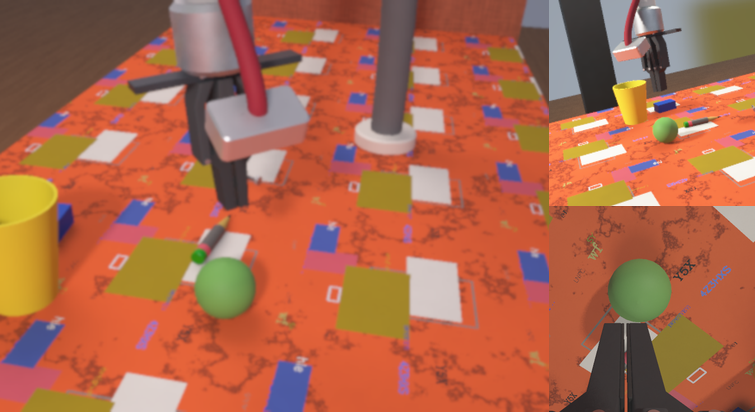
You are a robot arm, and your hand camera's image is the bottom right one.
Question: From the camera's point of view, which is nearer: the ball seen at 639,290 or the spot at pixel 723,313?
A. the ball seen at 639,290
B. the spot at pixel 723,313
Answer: A.

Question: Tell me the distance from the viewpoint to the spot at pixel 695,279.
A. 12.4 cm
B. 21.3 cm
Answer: B.

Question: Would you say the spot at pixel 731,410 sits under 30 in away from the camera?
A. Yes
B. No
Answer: A.

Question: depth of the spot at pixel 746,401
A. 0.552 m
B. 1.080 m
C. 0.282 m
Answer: C.

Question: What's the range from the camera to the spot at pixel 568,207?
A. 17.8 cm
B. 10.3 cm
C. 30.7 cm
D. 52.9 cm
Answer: A.

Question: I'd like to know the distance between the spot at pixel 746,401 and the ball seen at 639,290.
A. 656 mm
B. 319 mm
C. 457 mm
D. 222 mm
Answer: D.

